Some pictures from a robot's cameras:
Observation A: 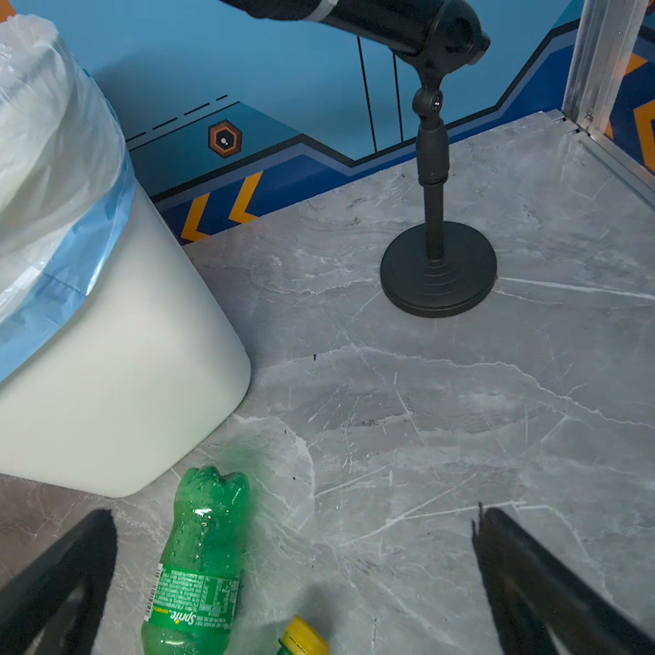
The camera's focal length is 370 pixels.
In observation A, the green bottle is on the left.
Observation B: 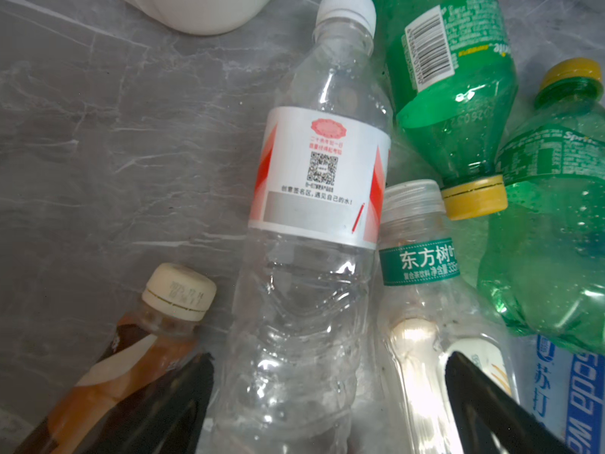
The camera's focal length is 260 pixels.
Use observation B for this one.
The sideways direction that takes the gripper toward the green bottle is right.
